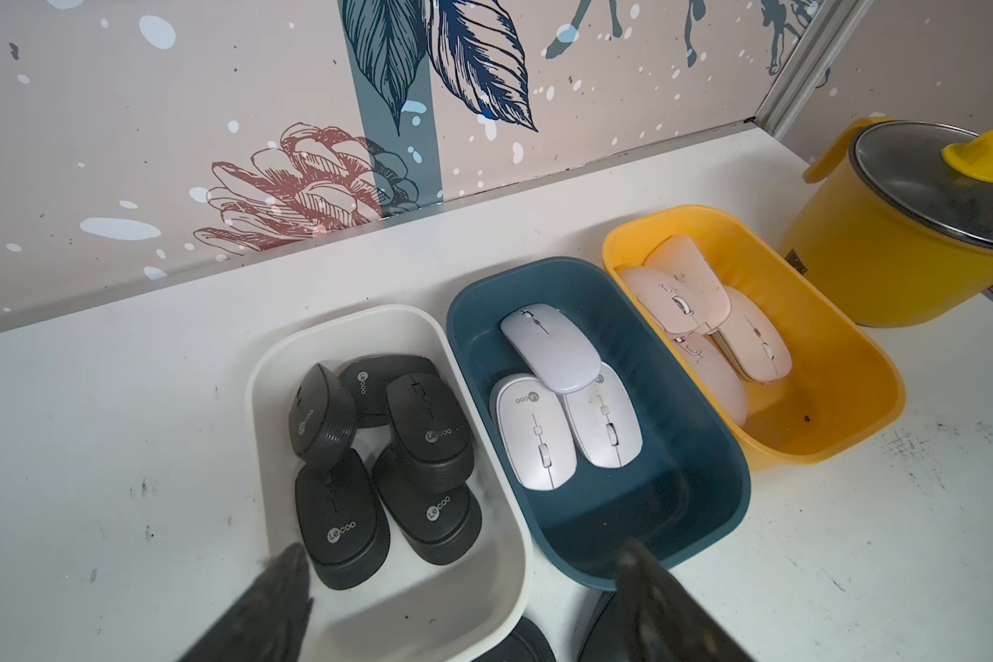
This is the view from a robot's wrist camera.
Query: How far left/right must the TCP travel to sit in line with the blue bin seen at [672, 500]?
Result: 0.174 meters to the right
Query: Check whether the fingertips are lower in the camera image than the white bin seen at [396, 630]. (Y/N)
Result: N
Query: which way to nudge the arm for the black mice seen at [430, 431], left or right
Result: left
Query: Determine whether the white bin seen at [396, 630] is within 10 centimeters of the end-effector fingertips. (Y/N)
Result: N
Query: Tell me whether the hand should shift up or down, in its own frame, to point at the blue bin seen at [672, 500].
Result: down
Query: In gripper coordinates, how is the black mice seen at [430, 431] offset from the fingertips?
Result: 0.022 meters to the left; 0.101 meters down; 0.167 meters forward
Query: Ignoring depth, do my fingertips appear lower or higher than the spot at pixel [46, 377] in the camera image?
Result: lower
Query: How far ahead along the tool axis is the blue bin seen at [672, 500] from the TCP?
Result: 0.165 meters
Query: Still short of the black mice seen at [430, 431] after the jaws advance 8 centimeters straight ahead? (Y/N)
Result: Y
